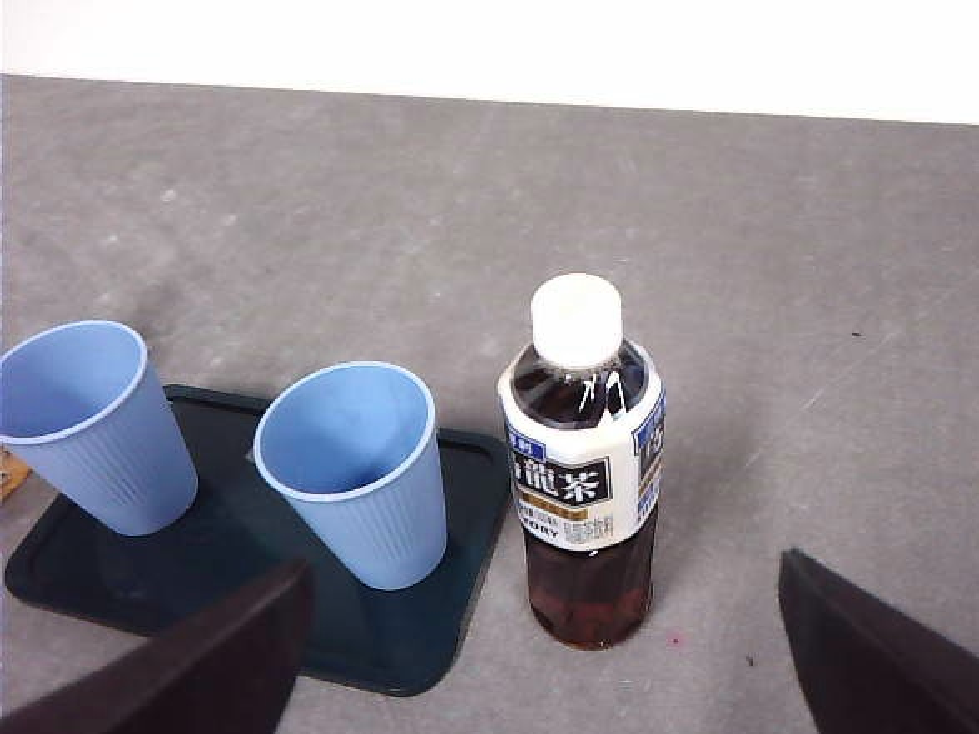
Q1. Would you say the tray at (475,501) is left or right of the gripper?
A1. Left

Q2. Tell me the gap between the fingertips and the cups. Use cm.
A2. 32.0 centimeters

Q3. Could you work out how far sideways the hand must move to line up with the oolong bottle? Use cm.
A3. 1.2 centimeters to the right

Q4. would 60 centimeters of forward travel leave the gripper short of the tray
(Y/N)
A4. N

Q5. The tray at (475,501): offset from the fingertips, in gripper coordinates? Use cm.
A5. 4.1 centimeters to the left, 14.3 centimeters down, 28.0 centimeters forward

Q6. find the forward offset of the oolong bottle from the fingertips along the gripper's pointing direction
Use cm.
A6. 13.9 centimeters

